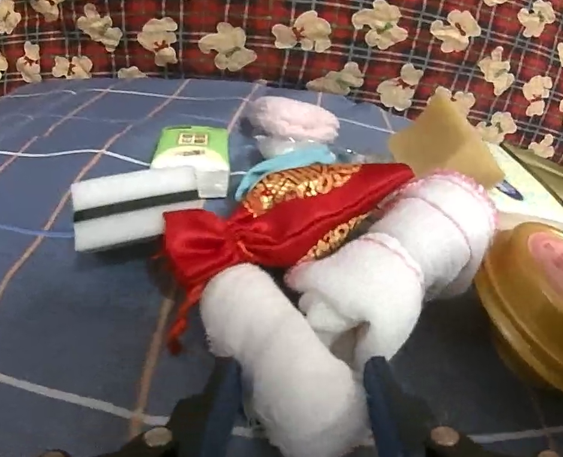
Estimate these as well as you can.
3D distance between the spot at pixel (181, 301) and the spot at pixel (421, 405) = 112mm
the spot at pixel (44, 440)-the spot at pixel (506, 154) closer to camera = the spot at pixel (44, 440)
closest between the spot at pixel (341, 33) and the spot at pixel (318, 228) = the spot at pixel (318, 228)
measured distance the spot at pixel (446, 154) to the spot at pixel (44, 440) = 229mm
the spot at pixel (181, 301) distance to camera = 158mm
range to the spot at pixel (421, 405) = 82mm
